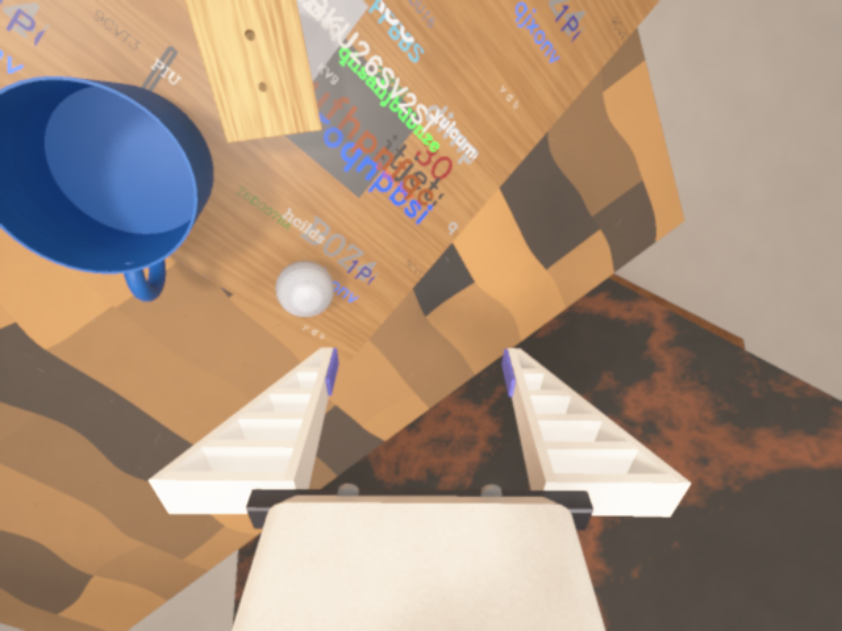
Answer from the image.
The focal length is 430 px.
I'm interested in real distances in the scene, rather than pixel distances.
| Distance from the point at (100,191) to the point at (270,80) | 13.5 cm |
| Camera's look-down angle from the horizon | 58° |
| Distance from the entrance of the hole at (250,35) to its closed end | 0.9 cm |
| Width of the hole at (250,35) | 0.5 cm |
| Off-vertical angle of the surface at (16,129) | 0° |
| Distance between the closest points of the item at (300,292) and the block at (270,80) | 8.8 cm |
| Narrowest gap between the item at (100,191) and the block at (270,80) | 1.8 cm |
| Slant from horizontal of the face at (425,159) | 0° |
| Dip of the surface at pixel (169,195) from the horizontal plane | 0° |
